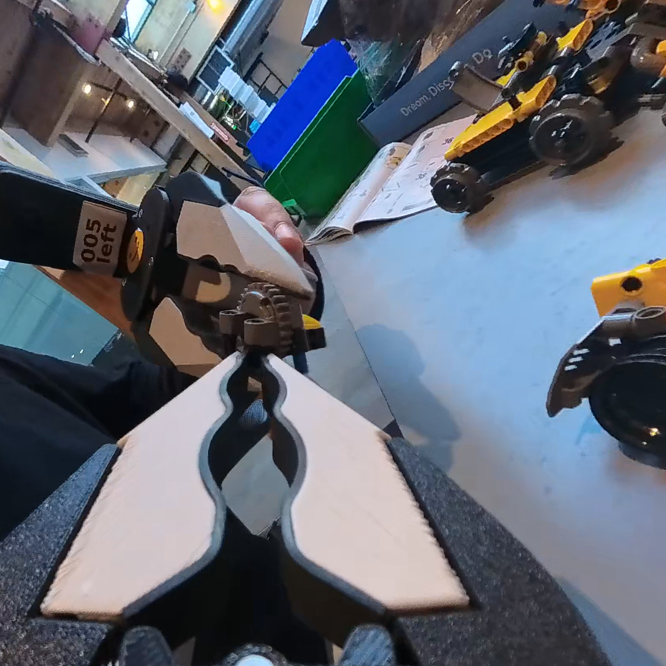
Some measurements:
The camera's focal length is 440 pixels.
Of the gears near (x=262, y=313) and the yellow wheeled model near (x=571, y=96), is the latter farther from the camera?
yes

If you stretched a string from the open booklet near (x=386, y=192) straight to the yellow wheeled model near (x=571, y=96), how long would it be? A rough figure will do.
28 cm

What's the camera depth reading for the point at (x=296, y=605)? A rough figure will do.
7 cm

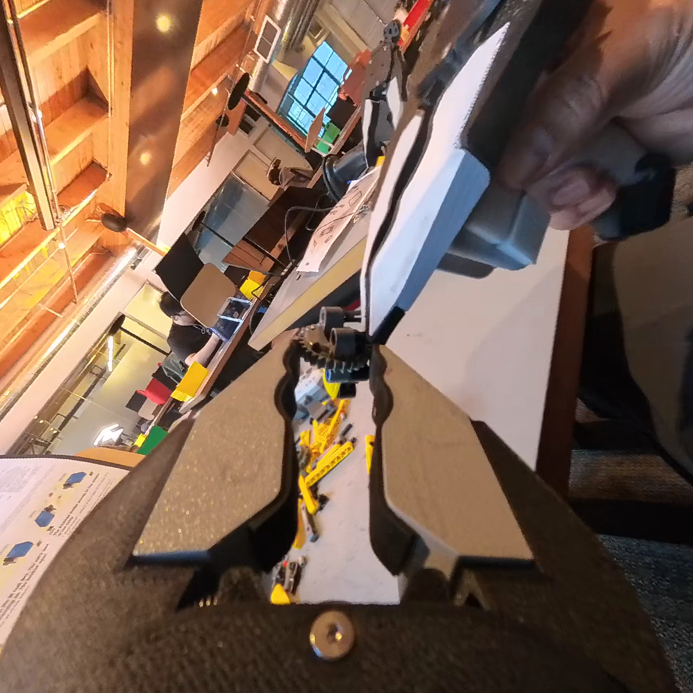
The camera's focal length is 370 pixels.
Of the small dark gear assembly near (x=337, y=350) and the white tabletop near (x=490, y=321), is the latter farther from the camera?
yes

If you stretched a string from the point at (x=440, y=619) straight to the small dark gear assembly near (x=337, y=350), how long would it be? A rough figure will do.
9 cm

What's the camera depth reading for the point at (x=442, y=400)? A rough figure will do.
10 cm

